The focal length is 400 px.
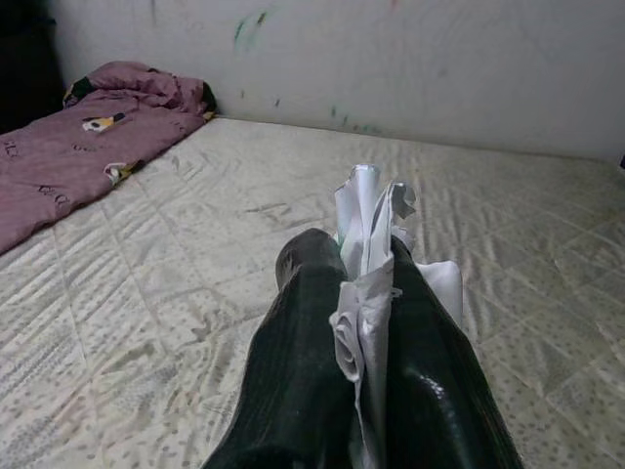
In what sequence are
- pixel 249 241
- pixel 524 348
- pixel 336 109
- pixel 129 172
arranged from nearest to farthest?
pixel 524 348
pixel 249 241
pixel 129 172
pixel 336 109

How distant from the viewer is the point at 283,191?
35.24 inches

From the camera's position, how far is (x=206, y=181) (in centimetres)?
92.5

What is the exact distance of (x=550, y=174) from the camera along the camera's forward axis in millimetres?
1026

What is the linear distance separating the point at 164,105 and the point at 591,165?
1235 mm

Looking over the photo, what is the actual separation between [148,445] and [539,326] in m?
0.546

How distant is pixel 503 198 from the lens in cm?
91.4

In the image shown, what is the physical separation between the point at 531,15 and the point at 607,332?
79.3 centimetres

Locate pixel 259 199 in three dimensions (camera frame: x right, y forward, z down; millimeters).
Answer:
(-114, 866, -71)

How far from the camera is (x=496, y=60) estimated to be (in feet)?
3.446

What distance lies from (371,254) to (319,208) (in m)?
0.769

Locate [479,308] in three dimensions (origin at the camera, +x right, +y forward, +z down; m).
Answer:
(0.261, 0.618, 0.117)

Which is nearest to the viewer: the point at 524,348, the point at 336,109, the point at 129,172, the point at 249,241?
the point at 524,348

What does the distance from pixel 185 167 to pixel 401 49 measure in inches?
26.30

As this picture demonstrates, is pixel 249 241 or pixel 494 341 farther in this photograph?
pixel 249 241

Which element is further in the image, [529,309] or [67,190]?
[67,190]

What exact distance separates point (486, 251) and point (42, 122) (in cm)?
120.1

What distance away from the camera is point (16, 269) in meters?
0.650

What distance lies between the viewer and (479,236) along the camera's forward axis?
78.4 centimetres

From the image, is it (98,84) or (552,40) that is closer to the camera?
(552,40)

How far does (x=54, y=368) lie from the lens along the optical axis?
19.60 inches

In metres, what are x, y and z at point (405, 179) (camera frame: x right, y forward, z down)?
(0.230, 0.975, -0.131)

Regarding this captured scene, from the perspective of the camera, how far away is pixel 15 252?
68.6 cm
